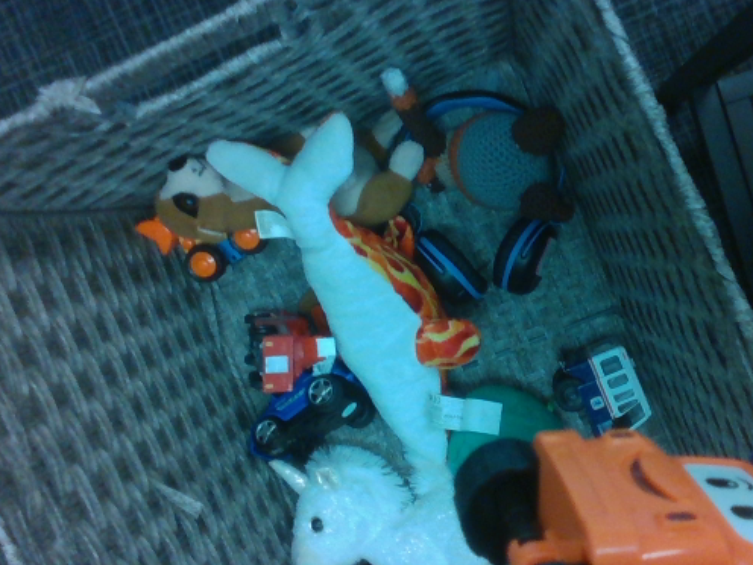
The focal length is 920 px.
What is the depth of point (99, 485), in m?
0.49
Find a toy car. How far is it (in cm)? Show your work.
Position in the image: (597, 381)
Edges: (561, 408), (637, 377)
Size in the image = sqrt((637 - 561)^2 + (408 - 377)^2) = 82 px
True size ≈ 5.6 cm
Distance = focal length * true size / size in the image = 920 * 5.6 / 82 = 62.8 cm
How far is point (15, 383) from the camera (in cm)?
45.8
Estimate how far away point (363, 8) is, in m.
0.44
